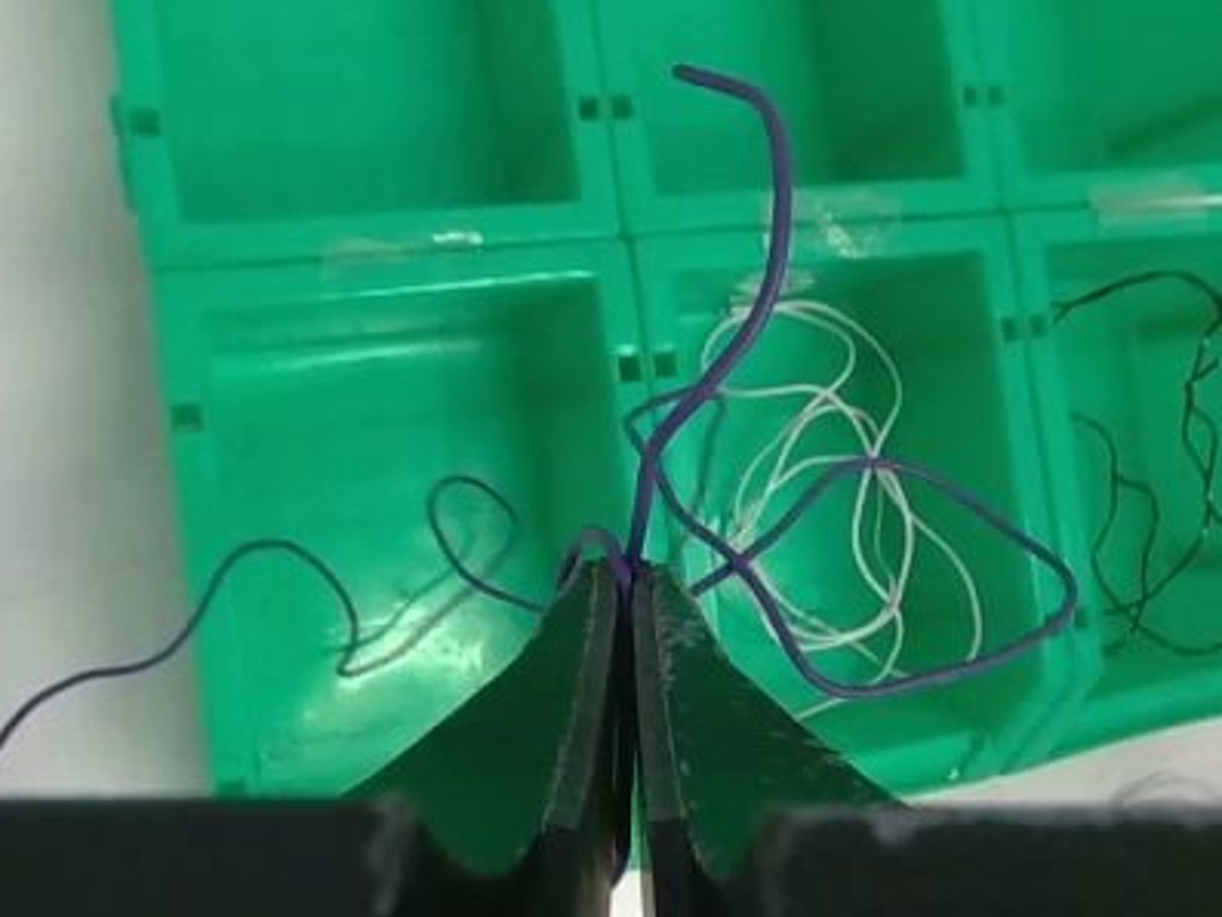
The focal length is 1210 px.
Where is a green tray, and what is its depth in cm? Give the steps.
Position in the image: (1112, 367)
Endpoints: (1184, 218), (1190, 719)
Size in pixels = sqrt((1190 - 1184)**2 + (719 - 218)**2) = 501 px
Physical size ~ 17.2 cm
Distance from the camera = focal length * physical size / size in pixels = 1210 * 17.2 / 501 = 41.5 cm
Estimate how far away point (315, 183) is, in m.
0.368
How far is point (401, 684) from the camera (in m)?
0.367
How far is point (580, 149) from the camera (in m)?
0.324
